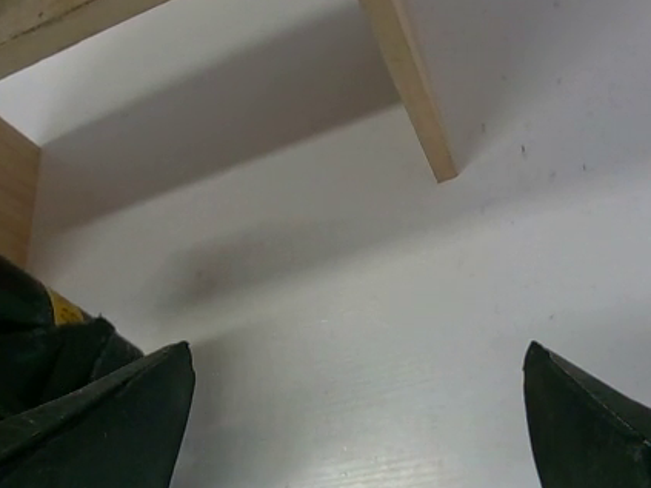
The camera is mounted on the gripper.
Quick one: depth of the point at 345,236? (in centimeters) 43.4 centimeters
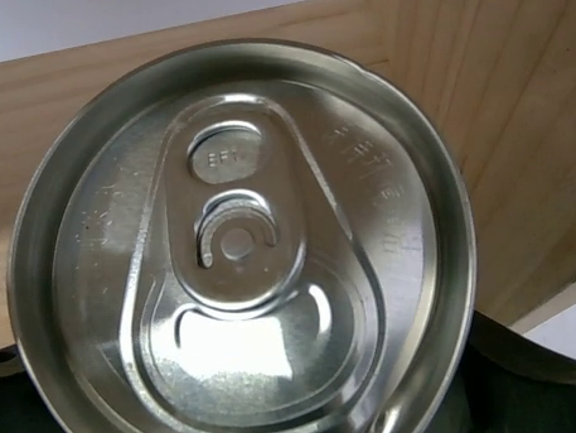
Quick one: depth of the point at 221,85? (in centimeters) 9.5 centimeters
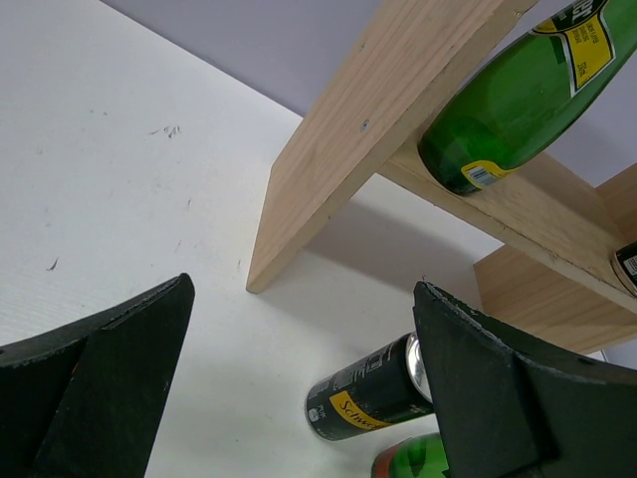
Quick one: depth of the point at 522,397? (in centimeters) 7.0 centimeters
